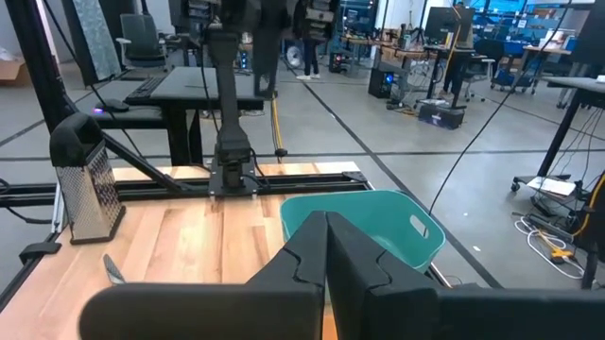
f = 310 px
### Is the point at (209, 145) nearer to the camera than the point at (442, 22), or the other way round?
the point at (209, 145)

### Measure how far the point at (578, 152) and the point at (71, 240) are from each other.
4.65 m

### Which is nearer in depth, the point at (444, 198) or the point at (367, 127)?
the point at (444, 198)

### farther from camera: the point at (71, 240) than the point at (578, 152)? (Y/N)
N

